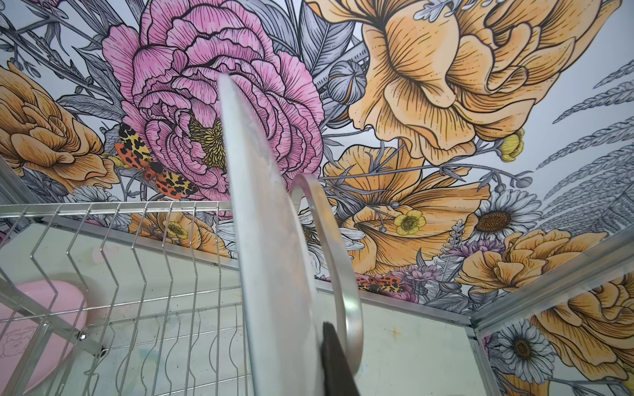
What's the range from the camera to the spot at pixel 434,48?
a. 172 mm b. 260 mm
b
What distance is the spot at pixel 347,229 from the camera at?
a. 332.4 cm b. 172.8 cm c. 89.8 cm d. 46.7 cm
d
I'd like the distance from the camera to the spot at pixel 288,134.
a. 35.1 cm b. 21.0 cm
a
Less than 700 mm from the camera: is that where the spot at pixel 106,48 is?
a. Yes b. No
a
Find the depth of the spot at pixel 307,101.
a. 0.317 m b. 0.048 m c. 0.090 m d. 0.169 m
a
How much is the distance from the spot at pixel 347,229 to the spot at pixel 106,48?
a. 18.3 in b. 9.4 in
a
